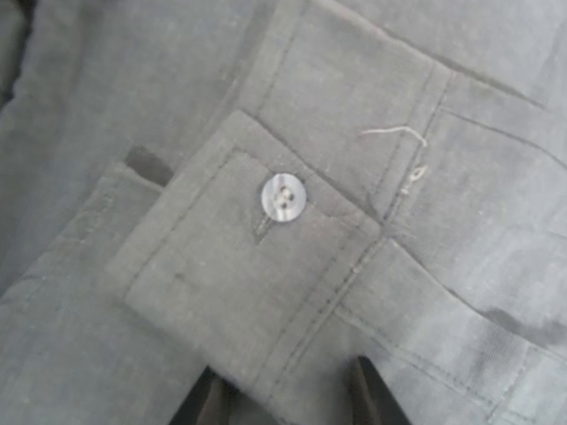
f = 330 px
How far in front of the tool tip does the button sit along the tool axis, ignoring sideways offset?
=> 25 millimeters.
What translation, sideways and vertical only, points the jaws at the button?
=> Left 1 millimeter and up 43 millimeters.
